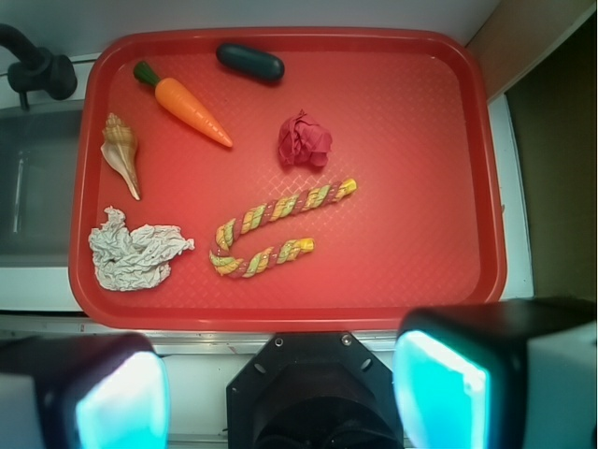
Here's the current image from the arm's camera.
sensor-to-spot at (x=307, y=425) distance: 19.8 centimetres
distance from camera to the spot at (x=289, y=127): 26.7 centimetres
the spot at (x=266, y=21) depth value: 30.5 centimetres
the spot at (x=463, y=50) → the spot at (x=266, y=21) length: 21.2 centimetres
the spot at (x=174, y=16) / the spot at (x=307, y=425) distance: 37.8 centimetres
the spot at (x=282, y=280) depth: 29.4 centimetres
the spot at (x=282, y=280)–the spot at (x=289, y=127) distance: 13.9 centimetres
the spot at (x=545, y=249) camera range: 29.0 centimetres
